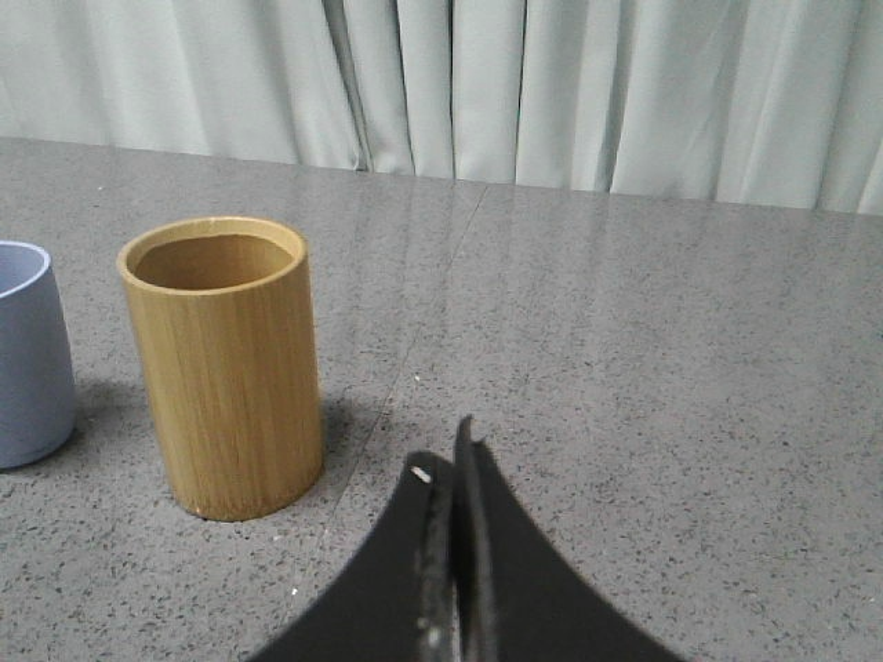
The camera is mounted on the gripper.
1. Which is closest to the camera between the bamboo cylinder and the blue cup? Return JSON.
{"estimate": "bamboo cylinder"}
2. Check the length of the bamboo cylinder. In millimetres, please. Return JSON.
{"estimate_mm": 149}
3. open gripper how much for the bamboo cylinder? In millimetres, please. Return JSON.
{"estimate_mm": 76}
